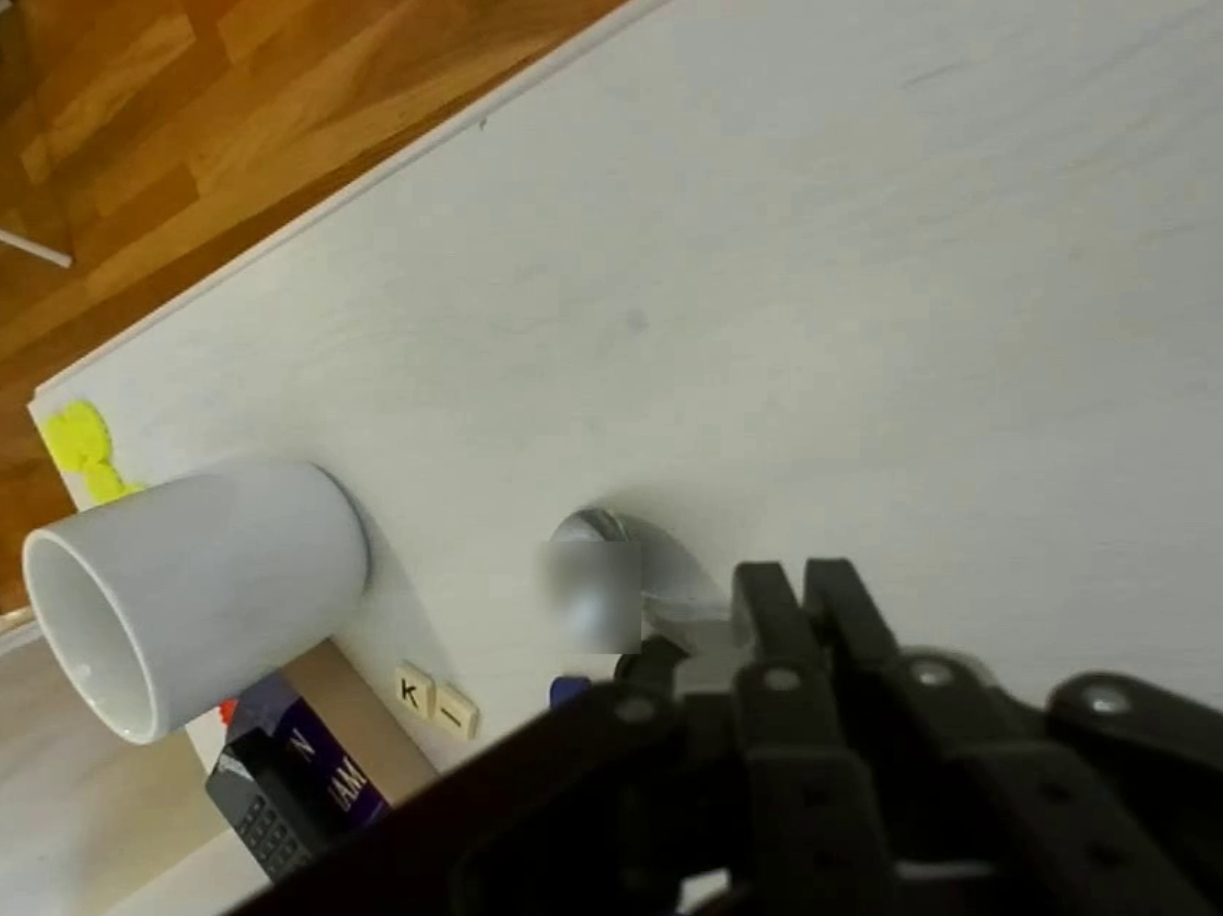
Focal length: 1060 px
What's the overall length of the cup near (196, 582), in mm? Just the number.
115

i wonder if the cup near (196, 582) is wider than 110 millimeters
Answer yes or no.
no

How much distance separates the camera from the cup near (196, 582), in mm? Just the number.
345

